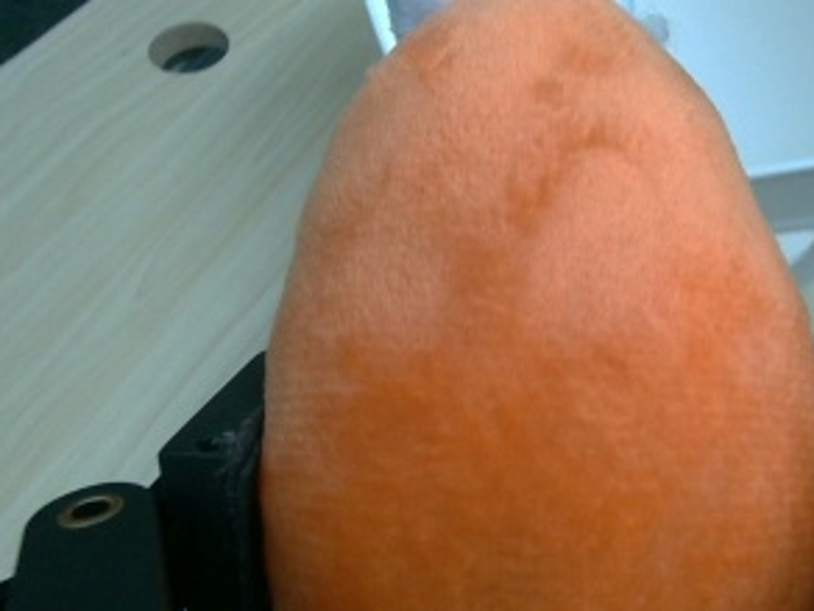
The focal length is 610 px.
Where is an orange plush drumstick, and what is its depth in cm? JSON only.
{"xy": [547, 478], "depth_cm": 6.0}
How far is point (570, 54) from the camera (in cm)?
7.1
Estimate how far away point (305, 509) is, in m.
0.064
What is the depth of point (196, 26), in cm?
39.2
